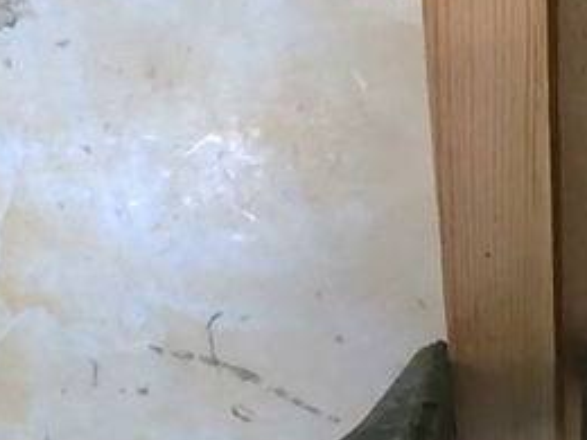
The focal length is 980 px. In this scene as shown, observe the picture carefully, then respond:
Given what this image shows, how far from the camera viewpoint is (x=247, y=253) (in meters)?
0.156

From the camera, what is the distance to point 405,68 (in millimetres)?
139

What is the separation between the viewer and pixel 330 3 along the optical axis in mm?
137

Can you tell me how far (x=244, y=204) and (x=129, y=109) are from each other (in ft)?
0.068

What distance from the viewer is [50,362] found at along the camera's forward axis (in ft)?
0.558

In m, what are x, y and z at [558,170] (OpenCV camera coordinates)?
(0.037, -0.007, 0.135)

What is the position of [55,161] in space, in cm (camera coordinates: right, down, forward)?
(-3.3, -0.8, 15.5)

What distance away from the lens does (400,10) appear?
13.6cm

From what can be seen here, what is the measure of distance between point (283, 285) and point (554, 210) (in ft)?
0.148

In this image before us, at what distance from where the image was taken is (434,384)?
0.123m

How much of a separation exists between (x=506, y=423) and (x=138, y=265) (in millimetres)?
62

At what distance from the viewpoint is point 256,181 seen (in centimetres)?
15.1

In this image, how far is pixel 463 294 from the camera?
143 mm

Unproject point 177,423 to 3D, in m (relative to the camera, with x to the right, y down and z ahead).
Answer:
(-0.018, 0.034, 0.172)

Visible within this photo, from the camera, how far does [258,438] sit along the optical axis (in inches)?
6.73
